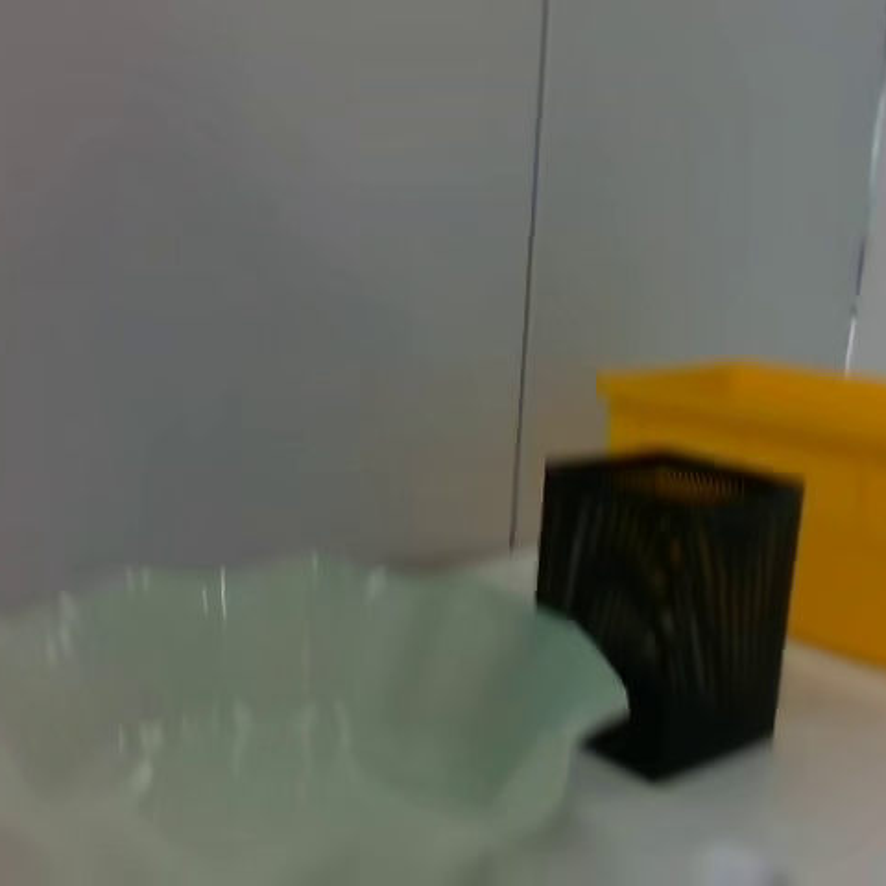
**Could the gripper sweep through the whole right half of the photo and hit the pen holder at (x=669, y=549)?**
Yes

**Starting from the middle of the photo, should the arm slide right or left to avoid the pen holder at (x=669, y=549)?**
Left

